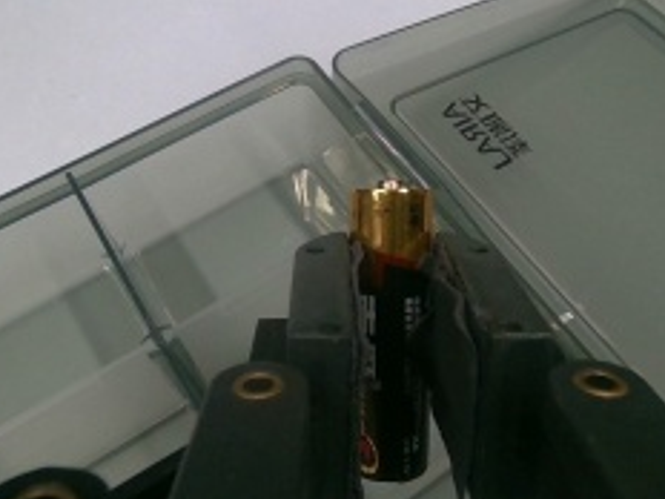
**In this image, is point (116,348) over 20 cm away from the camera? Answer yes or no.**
no

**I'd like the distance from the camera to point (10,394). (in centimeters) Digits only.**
16

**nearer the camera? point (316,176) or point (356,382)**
point (356,382)

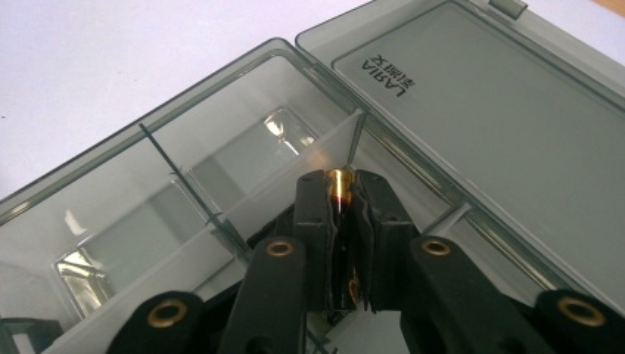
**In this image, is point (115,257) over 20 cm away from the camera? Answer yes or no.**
no

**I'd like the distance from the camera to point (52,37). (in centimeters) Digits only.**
19

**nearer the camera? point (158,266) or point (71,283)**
point (158,266)

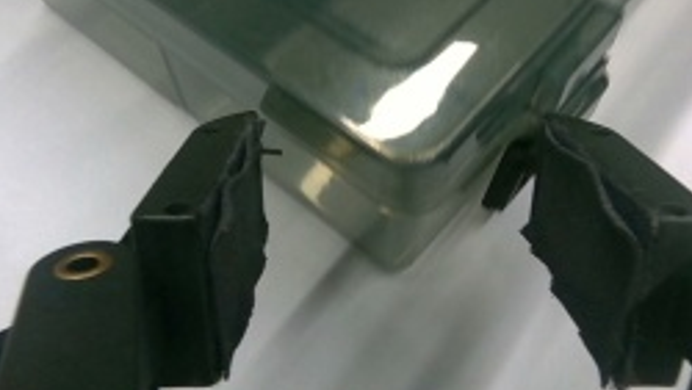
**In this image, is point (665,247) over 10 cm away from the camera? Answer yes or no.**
no

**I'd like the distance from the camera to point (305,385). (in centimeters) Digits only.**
12

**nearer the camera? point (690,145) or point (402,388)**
point (402,388)

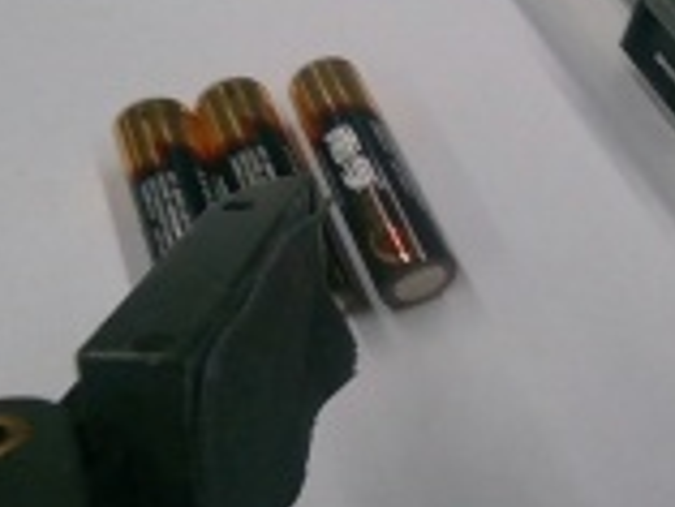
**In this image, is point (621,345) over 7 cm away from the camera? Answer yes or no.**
yes

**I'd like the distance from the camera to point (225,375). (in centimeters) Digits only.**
7

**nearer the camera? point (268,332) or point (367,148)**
point (268,332)

